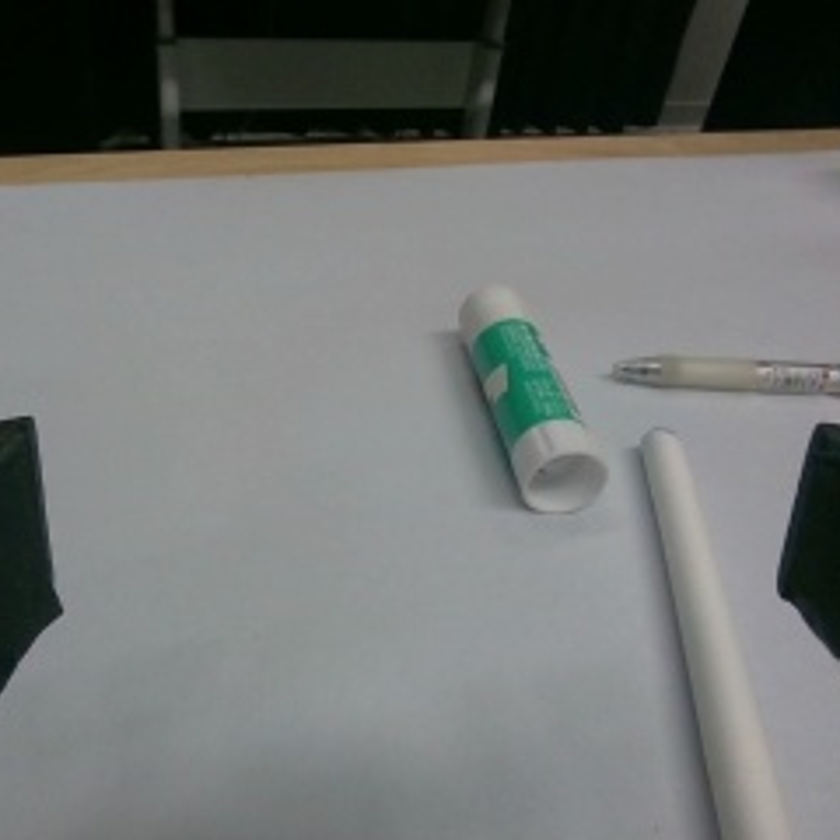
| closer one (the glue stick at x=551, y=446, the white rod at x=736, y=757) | white rod |
